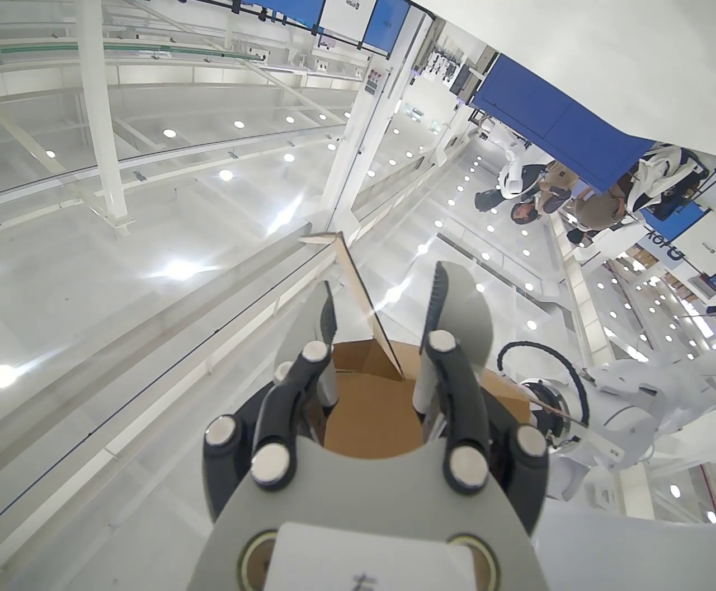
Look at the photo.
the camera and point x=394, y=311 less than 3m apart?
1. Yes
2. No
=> 2
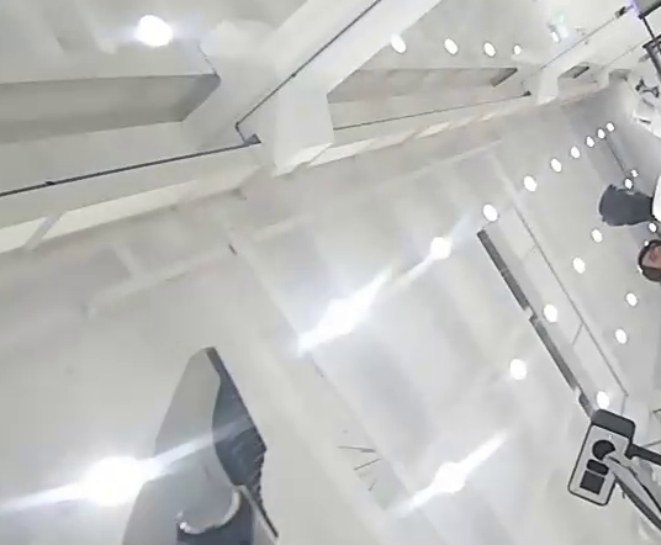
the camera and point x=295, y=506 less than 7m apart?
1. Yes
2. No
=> 1
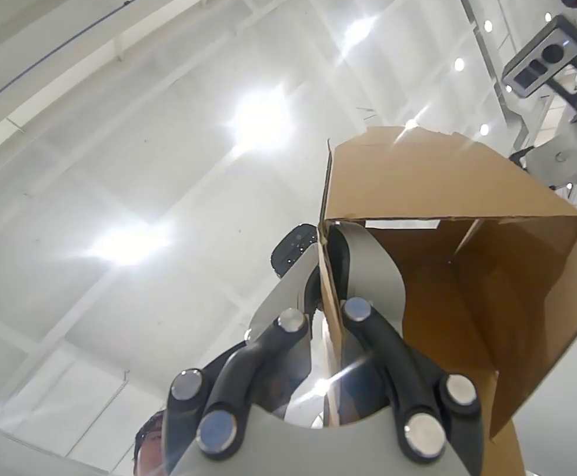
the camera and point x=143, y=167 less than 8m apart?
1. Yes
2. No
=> 1
